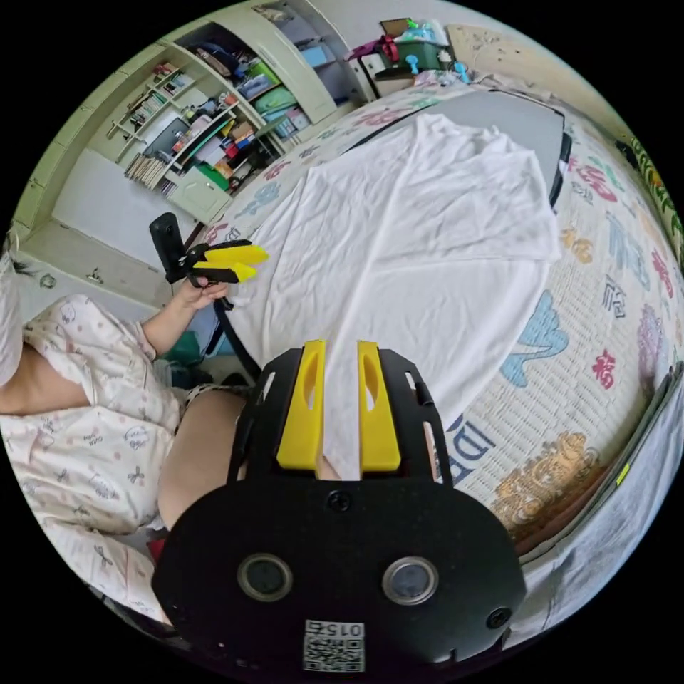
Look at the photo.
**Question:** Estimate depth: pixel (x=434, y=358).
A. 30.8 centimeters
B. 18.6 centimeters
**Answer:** A.

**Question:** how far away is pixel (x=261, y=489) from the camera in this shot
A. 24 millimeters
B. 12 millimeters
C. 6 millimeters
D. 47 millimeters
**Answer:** D.

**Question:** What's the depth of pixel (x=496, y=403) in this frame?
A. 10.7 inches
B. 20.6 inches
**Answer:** A.

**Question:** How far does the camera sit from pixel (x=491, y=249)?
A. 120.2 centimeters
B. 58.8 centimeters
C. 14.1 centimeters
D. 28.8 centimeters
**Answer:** D.

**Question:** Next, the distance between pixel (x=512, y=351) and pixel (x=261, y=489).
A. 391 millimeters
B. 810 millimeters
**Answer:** A.

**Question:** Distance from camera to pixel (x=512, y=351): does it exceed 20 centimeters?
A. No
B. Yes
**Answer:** B.

